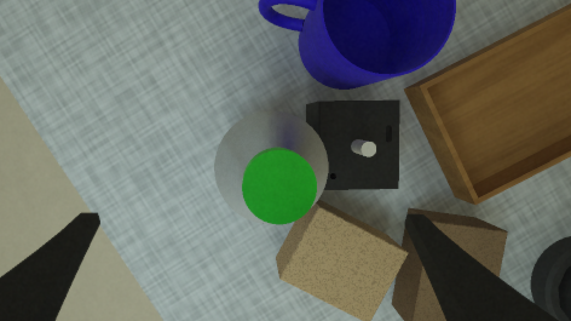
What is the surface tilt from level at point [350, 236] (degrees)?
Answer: approx. 0°
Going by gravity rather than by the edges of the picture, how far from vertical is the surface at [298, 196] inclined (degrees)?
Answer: approx. 90°
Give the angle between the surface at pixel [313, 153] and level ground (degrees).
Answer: approx. 63°
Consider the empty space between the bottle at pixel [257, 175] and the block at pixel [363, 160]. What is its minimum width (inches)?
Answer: approx. 0.3 inches
